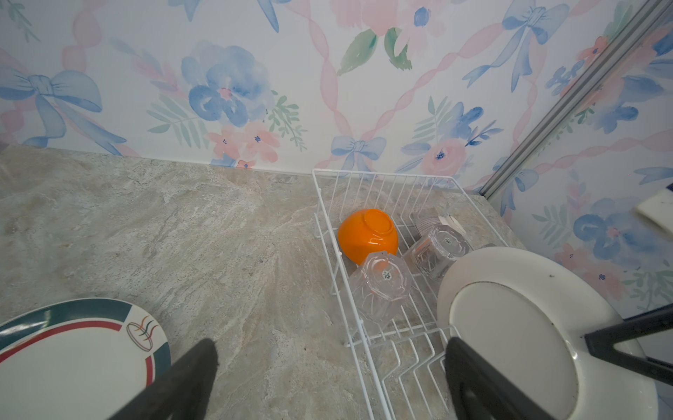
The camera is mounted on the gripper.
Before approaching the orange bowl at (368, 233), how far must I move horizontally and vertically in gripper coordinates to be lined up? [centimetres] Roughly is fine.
Right: 7 centimetres, down: 12 centimetres

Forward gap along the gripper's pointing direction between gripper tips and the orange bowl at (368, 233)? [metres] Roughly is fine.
Approx. 0.28 metres

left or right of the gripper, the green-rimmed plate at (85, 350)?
Left

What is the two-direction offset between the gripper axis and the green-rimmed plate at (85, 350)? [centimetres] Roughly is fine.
Left: 27 centimetres, down: 15 centimetres

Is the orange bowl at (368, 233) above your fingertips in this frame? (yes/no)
Yes

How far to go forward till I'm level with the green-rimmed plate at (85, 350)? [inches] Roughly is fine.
Approx. 4 inches

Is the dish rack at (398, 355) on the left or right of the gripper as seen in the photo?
Right

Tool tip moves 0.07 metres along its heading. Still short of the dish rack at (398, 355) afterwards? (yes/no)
Yes

